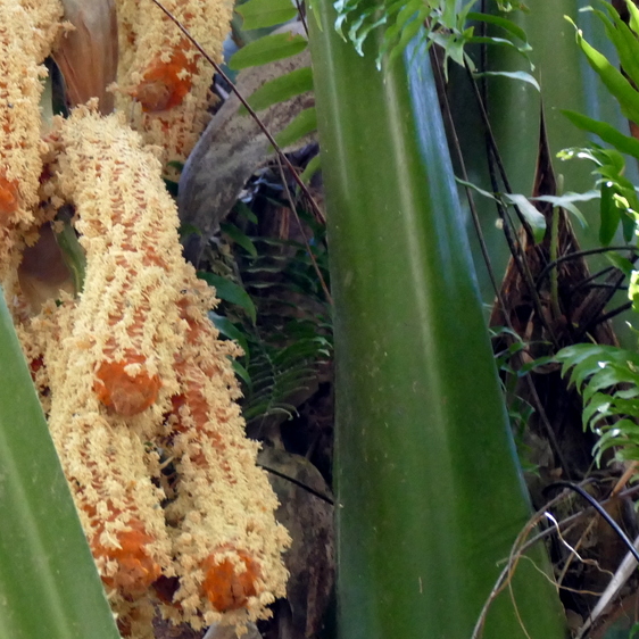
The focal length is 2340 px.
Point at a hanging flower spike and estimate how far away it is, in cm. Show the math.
Position in the image: (116, 346)
Edge pixels: (109, 117), (119, 594)
Apparent size = √((119 - 109)² + (594 - 117)²) = 477 px
True size ≈ 19.4 cm
Distance = focal length × true size / apparent size = 2340 × 19.4 / 477 = 95.2 cm
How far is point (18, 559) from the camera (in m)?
0.81
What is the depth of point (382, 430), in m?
1.02
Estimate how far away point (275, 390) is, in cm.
112.9
